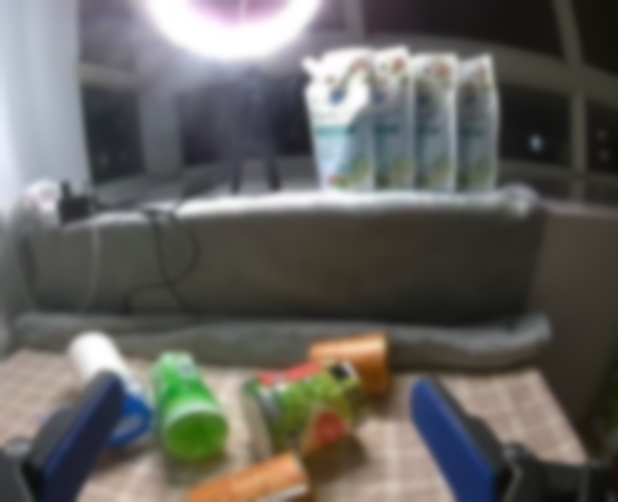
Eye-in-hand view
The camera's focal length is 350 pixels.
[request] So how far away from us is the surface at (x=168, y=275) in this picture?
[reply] ~43.8 cm
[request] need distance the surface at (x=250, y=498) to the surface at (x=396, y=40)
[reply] ~120.1 cm
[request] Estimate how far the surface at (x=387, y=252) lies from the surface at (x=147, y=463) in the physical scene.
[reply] ~35.2 cm
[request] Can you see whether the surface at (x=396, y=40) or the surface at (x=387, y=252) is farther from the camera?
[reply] the surface at (x=396, y=40)
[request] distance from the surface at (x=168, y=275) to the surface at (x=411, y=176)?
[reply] ~37.9 cm
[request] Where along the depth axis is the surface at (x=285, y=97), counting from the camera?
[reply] ~109.4 cm
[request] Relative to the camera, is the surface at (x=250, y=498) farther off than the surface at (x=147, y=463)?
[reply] no
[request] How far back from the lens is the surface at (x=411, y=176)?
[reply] ~50.1 cm
